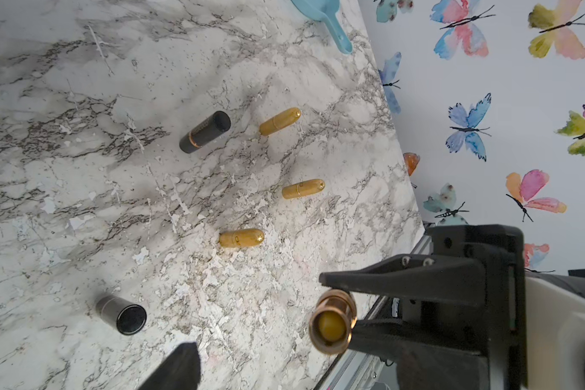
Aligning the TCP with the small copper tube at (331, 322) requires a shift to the right.
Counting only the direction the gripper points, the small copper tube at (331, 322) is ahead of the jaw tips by 3.1 cm.
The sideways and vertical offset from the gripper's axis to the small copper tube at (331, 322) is 1.6 cm to the right and 2.2 cm down.
